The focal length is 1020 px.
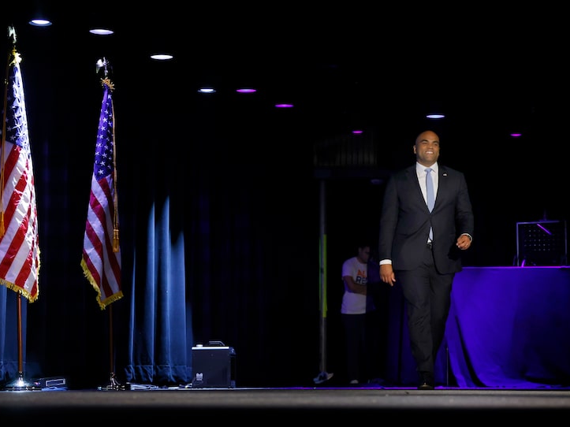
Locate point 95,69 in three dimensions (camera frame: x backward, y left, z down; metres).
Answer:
(-8.79, 1.63, -1.24)

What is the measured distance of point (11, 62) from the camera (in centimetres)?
726

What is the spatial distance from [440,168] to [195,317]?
4317 mm

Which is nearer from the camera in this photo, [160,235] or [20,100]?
[20,100]

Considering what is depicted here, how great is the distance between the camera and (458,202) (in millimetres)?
6540

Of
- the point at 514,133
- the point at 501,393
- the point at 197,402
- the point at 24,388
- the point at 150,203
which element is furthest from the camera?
the point at 514,133

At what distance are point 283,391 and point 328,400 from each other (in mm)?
1425

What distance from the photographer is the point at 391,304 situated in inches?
356

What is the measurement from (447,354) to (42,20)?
412cm

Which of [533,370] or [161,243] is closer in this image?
[533,370]

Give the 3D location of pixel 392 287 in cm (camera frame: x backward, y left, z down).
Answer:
(-872, -91, 63)

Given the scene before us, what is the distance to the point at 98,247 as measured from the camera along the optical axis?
814 centimetres

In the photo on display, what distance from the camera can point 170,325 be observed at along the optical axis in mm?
9695

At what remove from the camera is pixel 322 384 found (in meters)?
10.9

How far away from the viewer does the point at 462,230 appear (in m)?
6.48

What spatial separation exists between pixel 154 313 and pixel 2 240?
2527 millimetres

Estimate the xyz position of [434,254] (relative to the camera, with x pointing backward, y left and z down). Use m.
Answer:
(-6.36, -0.93, 0.25)

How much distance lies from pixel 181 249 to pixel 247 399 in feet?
17.8

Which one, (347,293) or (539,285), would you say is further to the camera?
(347,293)

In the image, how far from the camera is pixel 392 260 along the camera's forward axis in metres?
6.49

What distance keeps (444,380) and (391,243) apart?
7.88ft

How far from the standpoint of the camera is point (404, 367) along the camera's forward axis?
28.5ft

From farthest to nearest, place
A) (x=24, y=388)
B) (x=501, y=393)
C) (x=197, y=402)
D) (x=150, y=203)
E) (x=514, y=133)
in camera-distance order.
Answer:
(x=514, y=133), (x=150, y=203), (x=24, y=388), (x=501, y=393), (x=197, y=402)
